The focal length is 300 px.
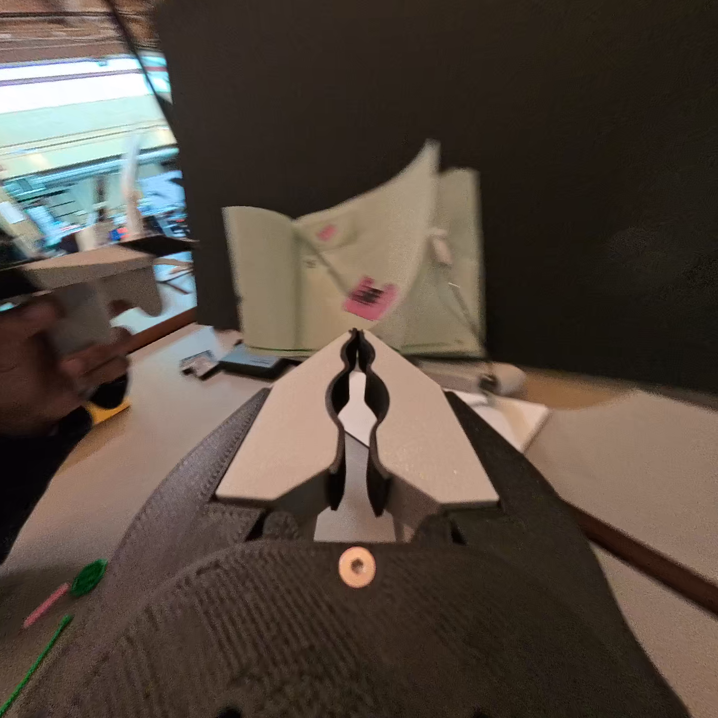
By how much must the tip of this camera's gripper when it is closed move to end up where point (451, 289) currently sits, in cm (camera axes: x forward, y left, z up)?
(2.3, -5.4, 2.6)

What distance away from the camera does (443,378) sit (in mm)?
178

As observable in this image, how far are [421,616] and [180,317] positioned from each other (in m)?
0.878

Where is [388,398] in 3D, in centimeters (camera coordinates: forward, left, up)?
(9.3, -0.9, -1.2)

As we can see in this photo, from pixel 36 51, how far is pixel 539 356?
22.802 ft

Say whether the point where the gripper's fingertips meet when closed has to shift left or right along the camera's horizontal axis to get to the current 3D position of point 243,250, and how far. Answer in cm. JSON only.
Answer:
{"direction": "left", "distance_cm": 8.3}

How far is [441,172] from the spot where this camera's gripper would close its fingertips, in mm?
100

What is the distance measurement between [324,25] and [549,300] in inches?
8.46

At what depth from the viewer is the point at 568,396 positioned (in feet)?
0.518

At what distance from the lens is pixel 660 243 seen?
0.123 m

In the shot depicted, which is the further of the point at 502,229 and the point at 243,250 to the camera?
the point at 243,250

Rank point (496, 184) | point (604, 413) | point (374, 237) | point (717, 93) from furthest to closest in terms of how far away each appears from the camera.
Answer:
point (604, 413), point (374, 237), point (496, 184), point (717, 93)

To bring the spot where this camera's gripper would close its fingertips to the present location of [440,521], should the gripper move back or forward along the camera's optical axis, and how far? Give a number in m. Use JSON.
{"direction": "back", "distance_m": 0.093}

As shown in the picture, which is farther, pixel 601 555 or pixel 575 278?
pixel 601 555

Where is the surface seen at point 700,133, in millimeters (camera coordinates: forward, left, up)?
(110, -125, 82)

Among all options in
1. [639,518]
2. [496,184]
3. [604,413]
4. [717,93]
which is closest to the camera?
[717,93]

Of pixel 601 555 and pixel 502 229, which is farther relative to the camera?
pixel 601 555

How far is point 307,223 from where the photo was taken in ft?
0.746

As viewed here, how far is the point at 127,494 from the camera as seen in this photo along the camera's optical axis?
0.356 meters

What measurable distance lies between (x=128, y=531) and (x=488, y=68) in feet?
0.714

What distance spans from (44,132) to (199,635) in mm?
6990

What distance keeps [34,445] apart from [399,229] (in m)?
0.340

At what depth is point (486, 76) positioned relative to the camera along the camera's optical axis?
0.144 metres

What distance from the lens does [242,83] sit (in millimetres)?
243

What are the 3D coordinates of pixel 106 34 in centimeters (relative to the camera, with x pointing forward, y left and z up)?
(433.1, 362.6, 465.9)

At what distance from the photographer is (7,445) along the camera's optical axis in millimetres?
238

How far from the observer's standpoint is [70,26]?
3973 millimetres
